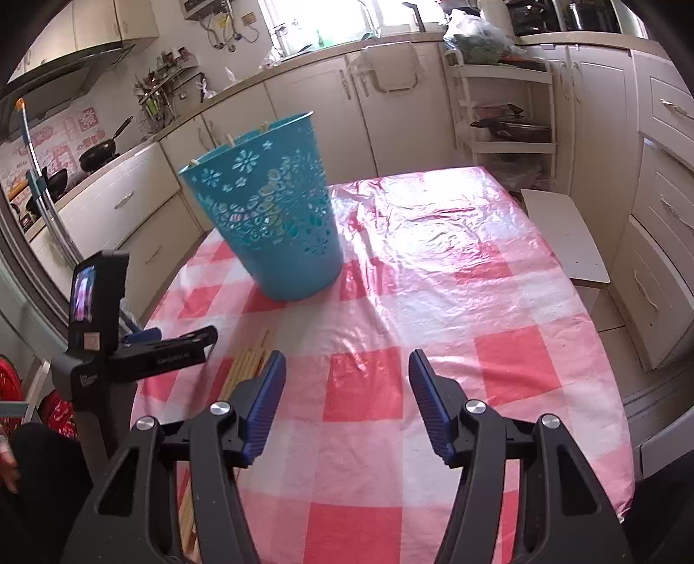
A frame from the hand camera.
[request] How far away from the viewer does the spot at pixel 448,155 sit in centimeters? Leave out the unit.
[reply] 99.3
[request] Give the depth of the chopsticks at 247,365 relative to the camera. Give it in centimeters. Leave out the unit.
[reply] 21.4
[request] How much distance separates the camera from the white stool at 564,234 in centimeters? Leave out the unit.
[reply] 43.8
[request] How far does the camera sit from the spot at pixel 470,235 in centimeters? Leave out the unit.
[reply] 26.3
[request] From the camera, how far is the spot at pixel 359,189 in centimeters? Leave out the unit.
[reply] 41.3
[request] What's the range from the camera to the spot at pixel 303,257 in centimeters? Leave out the unit.
[reply] 23.1
[request] Estimate how far from the lens the spot at pixel 244,106 is. Give it in centimeters. Leave out the unit.
[reply] 93.1
